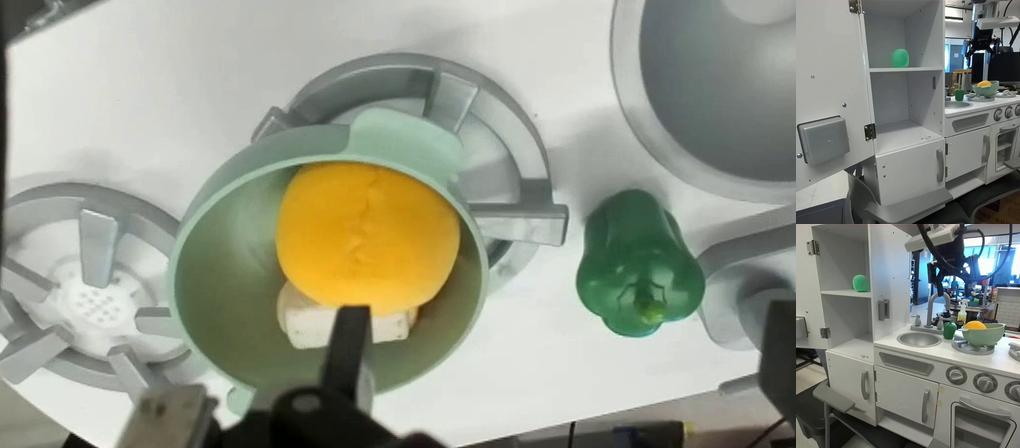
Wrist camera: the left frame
Subtracting the depth of the orange sponge at pixel <368, 234> from that of the spot at pixel <669, 329> gives 10.4 centimetres.
From the orange sponge at pixel <368, 234> to the spot at pixel <657, 253> it is 11.4 centimetres.
The spot at pixel <685, 237> is at a depth of 32.2 centimetres.
The distance of the spot at pixel <746, 378> from the spot at pixel <606, 271> is about 14.1 centimetres.
The spot at pixel <746, 378> has a depth from the camera of 35.9 centimetres.
